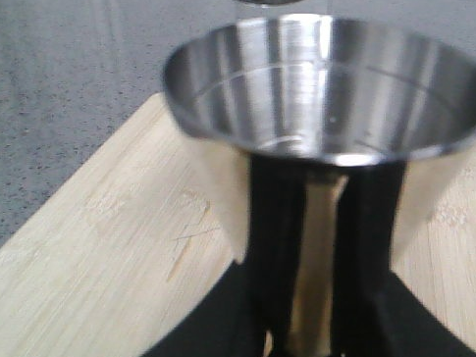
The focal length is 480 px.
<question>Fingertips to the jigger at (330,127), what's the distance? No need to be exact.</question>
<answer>45 mm in a straight line.</answer>
